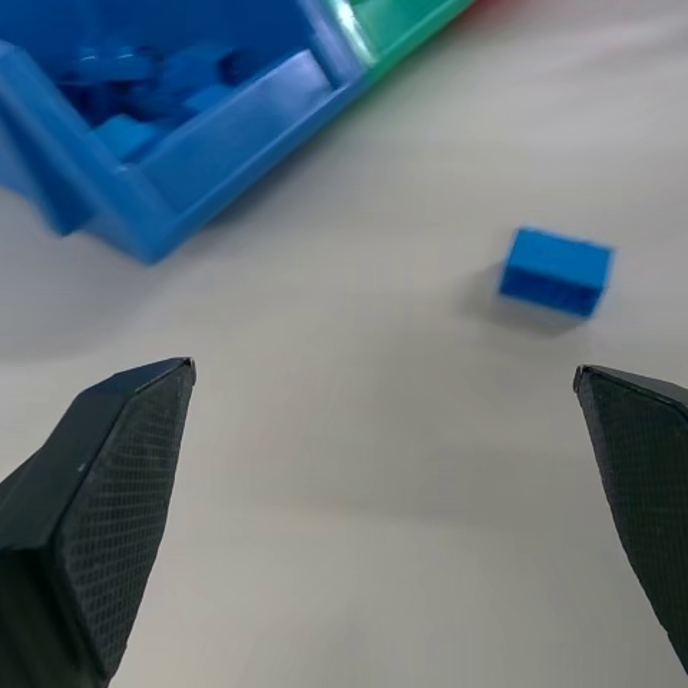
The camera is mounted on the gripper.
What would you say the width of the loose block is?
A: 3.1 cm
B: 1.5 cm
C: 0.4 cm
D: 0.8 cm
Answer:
A
